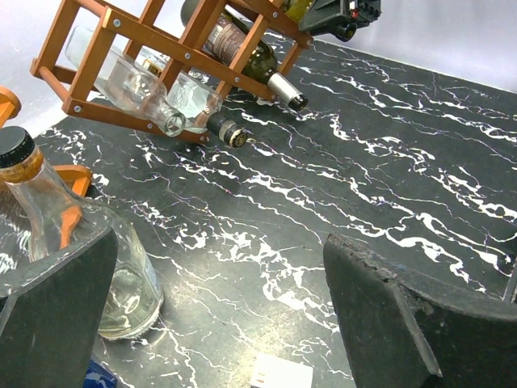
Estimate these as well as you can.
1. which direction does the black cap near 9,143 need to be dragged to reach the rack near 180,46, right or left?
Right
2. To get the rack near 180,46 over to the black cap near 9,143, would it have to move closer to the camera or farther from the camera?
Closer
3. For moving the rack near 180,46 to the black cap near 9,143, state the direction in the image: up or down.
Down
